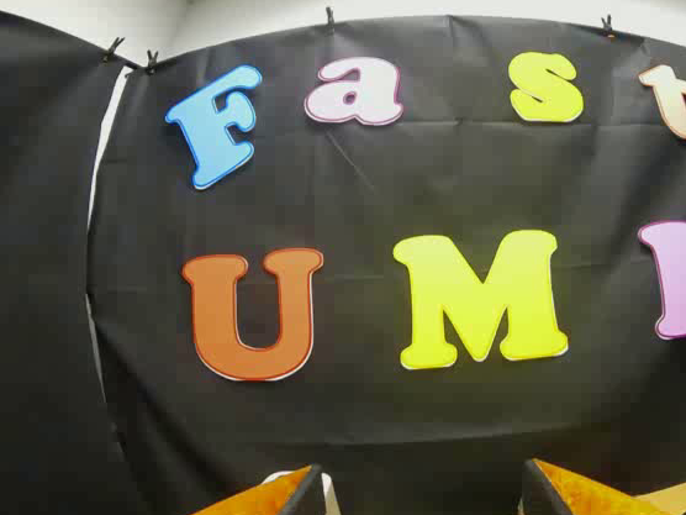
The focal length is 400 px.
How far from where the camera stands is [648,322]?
0.62 m

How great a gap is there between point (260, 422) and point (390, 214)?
1.751 feet

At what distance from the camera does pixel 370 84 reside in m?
0.82

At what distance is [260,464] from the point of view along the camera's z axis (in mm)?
705

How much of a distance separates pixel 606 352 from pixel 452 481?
0.43 m

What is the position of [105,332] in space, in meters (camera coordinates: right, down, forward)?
(-0.587, 0.178, 0.818)

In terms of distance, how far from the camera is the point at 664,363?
588mm

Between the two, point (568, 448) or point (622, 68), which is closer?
point (568, 448)

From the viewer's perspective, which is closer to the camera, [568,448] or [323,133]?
[568,448]

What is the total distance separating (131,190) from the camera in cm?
87.7

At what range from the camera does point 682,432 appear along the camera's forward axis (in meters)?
0.54

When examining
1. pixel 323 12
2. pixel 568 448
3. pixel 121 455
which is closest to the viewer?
pixel 568 448

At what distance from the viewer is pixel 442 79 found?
0.79m

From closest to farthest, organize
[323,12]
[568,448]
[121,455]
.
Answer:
[568,448]
[121,455]
[323,12]

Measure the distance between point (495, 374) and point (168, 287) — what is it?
2.315 feet

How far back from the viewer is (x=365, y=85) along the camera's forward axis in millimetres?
817

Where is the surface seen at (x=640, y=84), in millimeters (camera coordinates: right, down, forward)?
(699, -536, 696)

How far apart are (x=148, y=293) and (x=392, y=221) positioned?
0.56 m

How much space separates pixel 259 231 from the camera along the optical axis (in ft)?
2.60

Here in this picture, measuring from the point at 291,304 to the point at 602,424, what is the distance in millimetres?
685

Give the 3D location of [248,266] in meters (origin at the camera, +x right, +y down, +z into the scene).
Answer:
(-0.192, 0.016, 0.784)

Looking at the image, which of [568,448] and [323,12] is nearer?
[568,448]

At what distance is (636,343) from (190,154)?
3.566 ft
